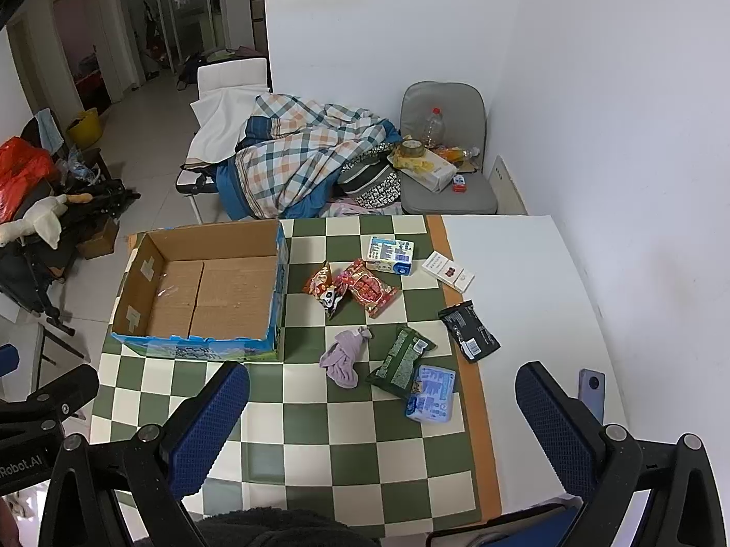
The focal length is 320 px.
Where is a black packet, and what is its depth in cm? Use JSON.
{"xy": [471, 329], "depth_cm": 58.8}
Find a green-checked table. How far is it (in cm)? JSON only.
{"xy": [342, 449], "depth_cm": 46.5}
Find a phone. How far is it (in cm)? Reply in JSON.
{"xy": [593, 394], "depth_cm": 52.4}
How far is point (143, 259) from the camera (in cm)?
54.1
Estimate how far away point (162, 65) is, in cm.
317.4
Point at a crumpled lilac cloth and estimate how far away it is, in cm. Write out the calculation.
Pixel: (345, 357)
Edges: (335, 383), (350, 328)
Size in pixels = √((350 − 335)² + (383 − 328)²) = 57 px
Real size ≈ 9.7 cm
Depth = focal length × real size / size in pixels = 320 × 9.7 / 57 = 54.5 cm
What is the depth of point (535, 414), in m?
0.094
